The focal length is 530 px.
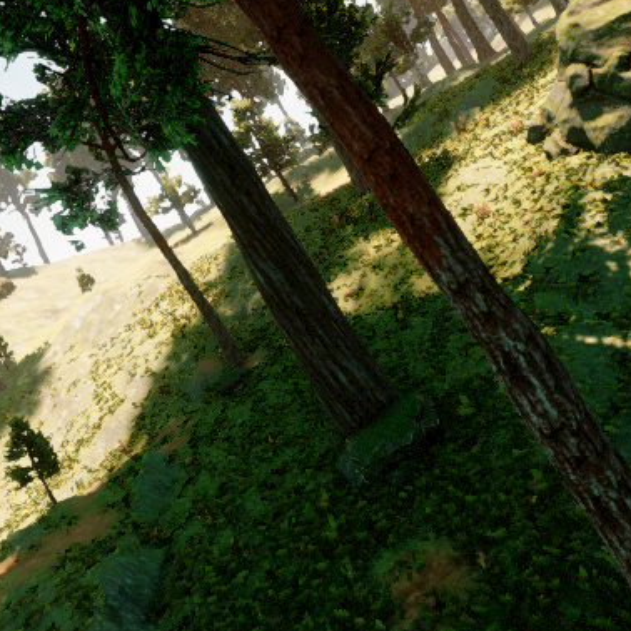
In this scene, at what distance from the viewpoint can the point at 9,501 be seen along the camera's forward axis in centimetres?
2815

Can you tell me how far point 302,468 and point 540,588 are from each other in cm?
714

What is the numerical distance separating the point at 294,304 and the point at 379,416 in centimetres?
366

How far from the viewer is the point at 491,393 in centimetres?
1474

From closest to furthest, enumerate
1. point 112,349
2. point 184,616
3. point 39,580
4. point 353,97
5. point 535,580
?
point 353,97, point 535,580, point 184,616, point 39,580, point 112,349

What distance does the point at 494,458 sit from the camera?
1308cm

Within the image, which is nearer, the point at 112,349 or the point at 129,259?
the point at 112,349

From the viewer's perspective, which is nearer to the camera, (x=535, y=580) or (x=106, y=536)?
(x=535, y=580)

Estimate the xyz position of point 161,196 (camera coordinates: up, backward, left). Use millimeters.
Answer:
(12508, -52660, 16151)

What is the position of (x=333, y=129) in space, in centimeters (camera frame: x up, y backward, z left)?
(220, -614, -18)

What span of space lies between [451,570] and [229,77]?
53.7m

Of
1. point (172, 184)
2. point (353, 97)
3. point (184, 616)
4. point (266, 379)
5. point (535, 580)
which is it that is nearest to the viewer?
point (353, 97)

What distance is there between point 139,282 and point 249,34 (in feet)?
82.0

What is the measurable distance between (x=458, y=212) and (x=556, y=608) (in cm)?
1514

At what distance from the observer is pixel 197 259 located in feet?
127

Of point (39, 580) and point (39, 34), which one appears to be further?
point (39, 34)

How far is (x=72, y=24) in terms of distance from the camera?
26.5 ft

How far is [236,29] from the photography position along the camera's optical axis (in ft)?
179

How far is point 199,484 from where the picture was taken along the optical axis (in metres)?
17.4

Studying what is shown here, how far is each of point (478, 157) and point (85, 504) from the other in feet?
68.5

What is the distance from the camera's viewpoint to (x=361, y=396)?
48.4ft

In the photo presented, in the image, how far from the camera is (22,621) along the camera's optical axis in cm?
1420

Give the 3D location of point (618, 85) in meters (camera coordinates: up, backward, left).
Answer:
(7.29, -17.51, -9.30)
